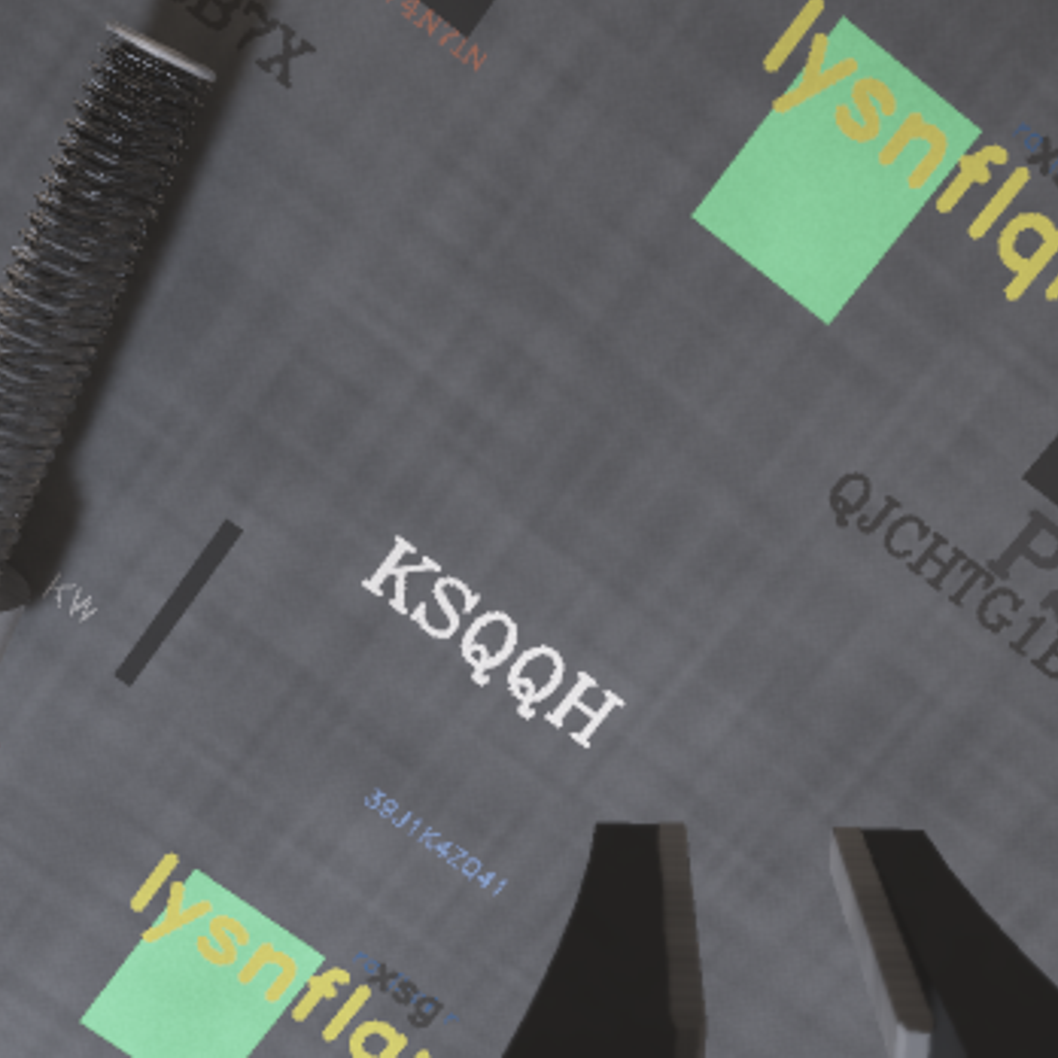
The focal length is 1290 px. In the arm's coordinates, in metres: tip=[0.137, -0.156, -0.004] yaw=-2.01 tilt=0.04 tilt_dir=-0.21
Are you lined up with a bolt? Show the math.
Bolt: pixel (22, 381)
Spot straight below the gripper: (699, 573)
Error right in the image ≈ -0.095 m
Error up in the image ≈ 0.029 m
Image right, in the arm's axes = (cos(yaw), sin(yaw)) = (cos(-2.01), sin(-2.01)) = (-0.425, -0.905)
Image up, in the arm's axes = (-sin(yaw), cos(yaw)) = (0.905, -0.425)
Move = error right × image right + error up × image up = -0.095 × (-0.425, -0.905) + 0.029 × (0.905, -0.425) = (0.067, 0.074) m
New position = tip + move = (0.137, -0.156) + (0.067, 0.074) = (0.204, -0.082) m
Distance to move = √(0.067² + 0.074²) = 0.100 m
Lined up (within 0.02 m)? 0.100 ≥ 0.02, so no
